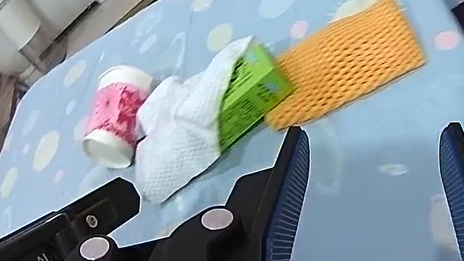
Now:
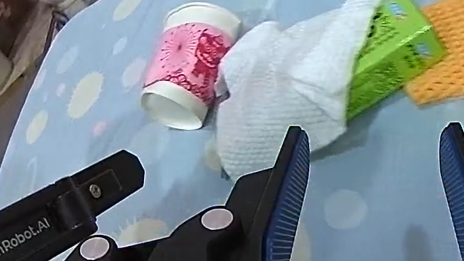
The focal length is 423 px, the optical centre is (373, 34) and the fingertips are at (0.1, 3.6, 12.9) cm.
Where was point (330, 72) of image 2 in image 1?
[202, 110]
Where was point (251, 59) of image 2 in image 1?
[158, 107]
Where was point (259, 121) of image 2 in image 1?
[163, 153]
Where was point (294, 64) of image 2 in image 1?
[180, 107]
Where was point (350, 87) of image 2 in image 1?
[220, 121]
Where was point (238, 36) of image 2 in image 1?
[151, 90]
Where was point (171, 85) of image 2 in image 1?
[103, 132]
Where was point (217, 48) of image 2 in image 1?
[135, 101]
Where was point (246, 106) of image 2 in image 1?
[155, 143]
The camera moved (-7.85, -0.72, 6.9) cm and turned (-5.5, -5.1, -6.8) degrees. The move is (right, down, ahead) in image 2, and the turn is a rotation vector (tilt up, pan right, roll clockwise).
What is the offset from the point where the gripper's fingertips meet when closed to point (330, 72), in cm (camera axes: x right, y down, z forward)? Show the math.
Same point in image 1: (202, 110)
Lens distortion: too large to triangulate
Estimated depth: about 22.9 cm
Right of the camera = (x - centre x) * depth / focal length = (330 - 373) * 22.9 / 423 = -2.3 cm
Down from the camera = (y - centre y) * depth / focal length = (72 - 34) * 22.9 / 423 = 2.1 cm
From the fingertips = (right, down, depth) - fingertips = (-2.3, 2.1, 22.9) - (0.1, 3.6, 12.9) = (-2.4, -1.5, 10.0) cm
Would the fingertips close on that exact spot? no
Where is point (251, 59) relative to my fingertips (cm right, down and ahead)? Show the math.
Same point in image 1: (158, 107)
Lens distortion: too large to triangulate
Estimated depth: about 28.1 cm
Right of the camera: about -8.4 cm
Down from the camera: about 1.7 cm
From the fingertips = (right, down, depth) - fingertips = (-8.4, 1.7, 28.1) - (0.1, 3.6, 12.9) = (-8.5, -1.9, 15.2) cm
Would the fingertips close on that exact spot? no
